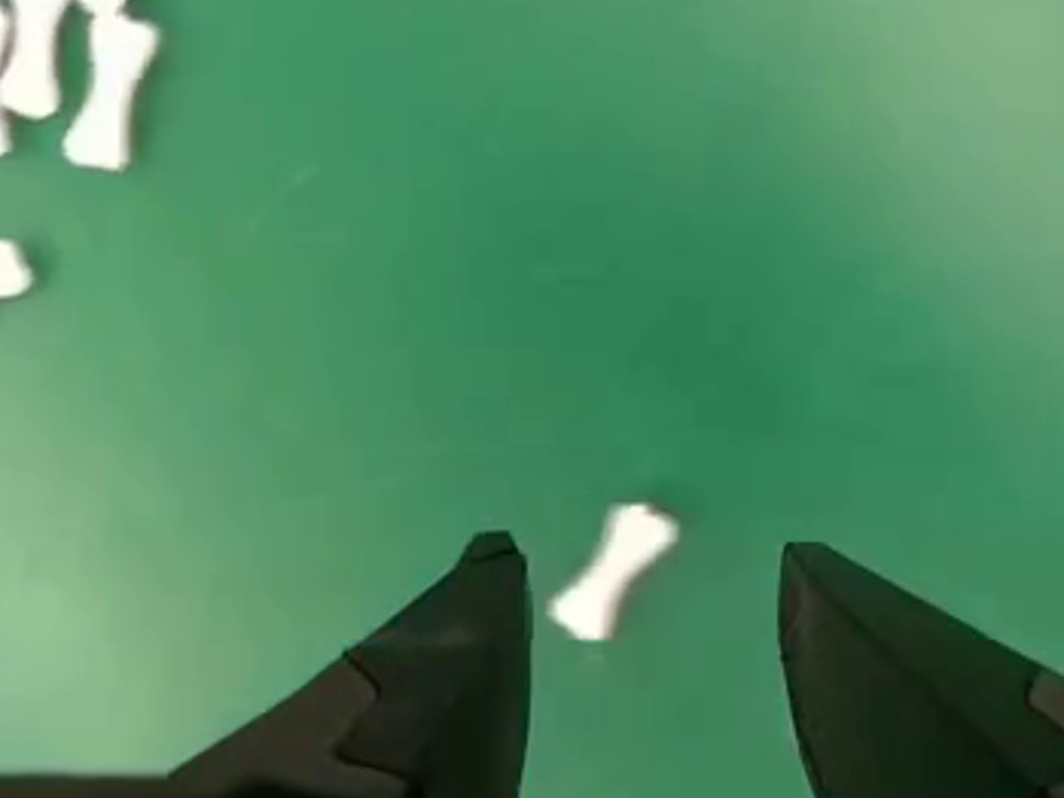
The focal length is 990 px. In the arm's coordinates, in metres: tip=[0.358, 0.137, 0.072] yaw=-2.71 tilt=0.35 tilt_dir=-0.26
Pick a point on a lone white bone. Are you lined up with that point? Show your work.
Lone white bone: pixel (617, 571)
Where the gripper would land: (732, 463)
Error right in the image ≈ -0.020 m
Error up in the image ≈ -0.020 m
Image right, in the arm's axes = (cos(yaw), sin(yaw)) = (cos(-2.71), sin(-2.71)) = (-0.908, -0.418)
Image up, in the arm's axes = (-sin(yaw), cos(yaw)) = (0.418, -0.908)
Move = error right · image right + error up · image up = -0.020 · (-0.908, -0.418) + (-0.020) · (0.418, -0.908) = (0.010, 0.027) m
Target = tip + move = (0.358, 0.137) + (0.010, 0.027) = (0.368, 0.164) m
Length of the move = √(0.010² + 0.027²) = 0.029 m
Lined up (within 0.02 m)? 0.029 ≥ 0.02, so no
